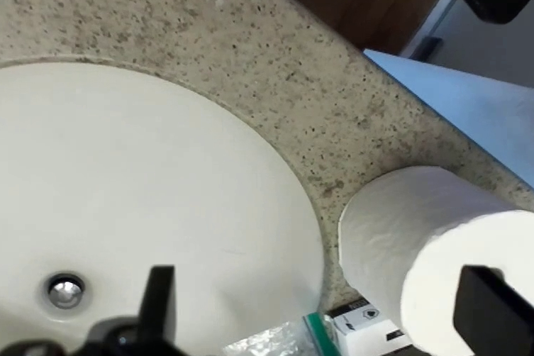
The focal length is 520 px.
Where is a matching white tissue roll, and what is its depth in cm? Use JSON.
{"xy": [425, 225], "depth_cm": 39.0}
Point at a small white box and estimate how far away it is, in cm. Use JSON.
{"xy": [364, 332], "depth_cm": 49.5}
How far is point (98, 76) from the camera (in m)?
0.395
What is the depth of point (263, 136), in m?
0.438
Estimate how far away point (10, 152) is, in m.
0.449
